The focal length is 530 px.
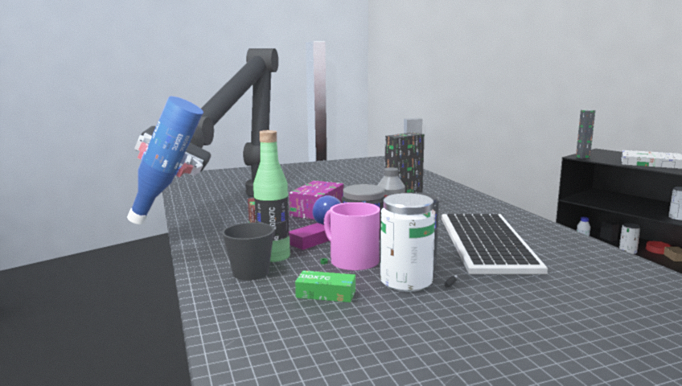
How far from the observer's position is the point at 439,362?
64.7 centimetres

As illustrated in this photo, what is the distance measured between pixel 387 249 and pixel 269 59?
722 millimetres

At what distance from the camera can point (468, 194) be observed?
1.400 meters

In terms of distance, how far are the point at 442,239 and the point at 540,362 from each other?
0.439m

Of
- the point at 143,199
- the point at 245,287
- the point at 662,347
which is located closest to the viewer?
the point at 662,347

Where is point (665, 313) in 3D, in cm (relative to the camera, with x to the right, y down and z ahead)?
(46.3, 17.1, 76.1)

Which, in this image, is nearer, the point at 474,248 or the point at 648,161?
the point at 474,248

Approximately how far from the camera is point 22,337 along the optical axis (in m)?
2.415

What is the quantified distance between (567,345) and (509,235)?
0.375 meters

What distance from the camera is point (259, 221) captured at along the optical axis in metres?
0.950

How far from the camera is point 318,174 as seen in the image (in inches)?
64.83

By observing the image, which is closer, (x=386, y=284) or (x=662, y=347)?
(x=662, y=347)

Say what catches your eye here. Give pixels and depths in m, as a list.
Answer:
- box (311, 195): 1.190 m
- bottle (164, 153): 0.887 m
- block (308, 236): 1.022 m

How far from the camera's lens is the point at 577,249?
100.6 centimetres

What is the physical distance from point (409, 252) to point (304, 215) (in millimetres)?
441

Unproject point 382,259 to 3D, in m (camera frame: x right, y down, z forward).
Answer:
(0.066, 0.106, 0.850)

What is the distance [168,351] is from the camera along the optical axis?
229.3 cm

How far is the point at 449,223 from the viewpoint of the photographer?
1.122m
